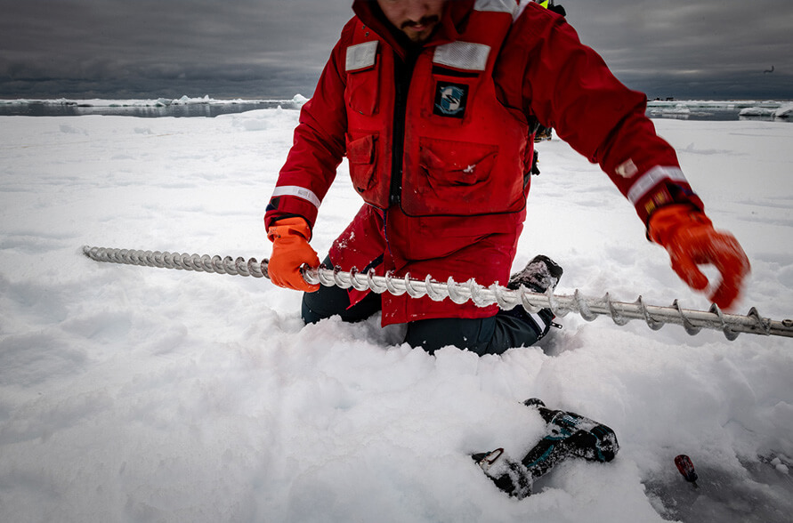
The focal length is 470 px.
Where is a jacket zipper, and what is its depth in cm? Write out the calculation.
Pixel: (400, 121)
Edges: (392, 205), (408, 52)
Size in pixels = √((408 − 392)² + (205 − 52)²) = 154 px
Actual size ≈ 44.5 cm
Depth = focal length × actual size / size in pixels = 470 × 44.5 / 154 = 135.8 cm
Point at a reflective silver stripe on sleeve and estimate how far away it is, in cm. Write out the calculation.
Pixel: (652, 181)
Edges: (627, 194), (679, 169)
Size in pixels = √((679 − 627)² + (194 − 169)²) = 58 px
Actual size ≈ 12.8 cm
Depth = focal length × actual size / size in pixels = 470 × 12.8 / 58 = 103.7 cm
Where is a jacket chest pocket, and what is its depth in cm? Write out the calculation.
Pixel: (453, 180)
Edges: (405, 184), (496, 177)
Size in pixels = √((496 − 405)² + (184 − 177)²) = 91 px
Actual size ≈ 26.7 cm
Depth = focal length × actual size / size in pixels = 470 × 26.7 / 91 = 137.9 cm
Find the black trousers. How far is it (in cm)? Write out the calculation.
Pixel: (436, 329)
Edges: (303, 304), (545, 334)
Size in pixels = √((545 − 303)² + (334 − 304)²) = 244 px
Actual size ≈ 78.1 cm
Depth = focal length × actual size / size in pixels = 470 × 78.1 / 244 = 150.4 cm
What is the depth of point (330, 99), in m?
1.616
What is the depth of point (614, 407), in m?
1.205
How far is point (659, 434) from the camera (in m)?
1.172
